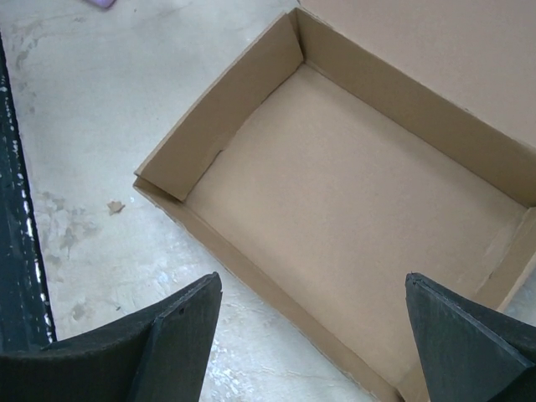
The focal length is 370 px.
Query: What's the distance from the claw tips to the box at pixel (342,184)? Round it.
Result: 7 inches, roughly.
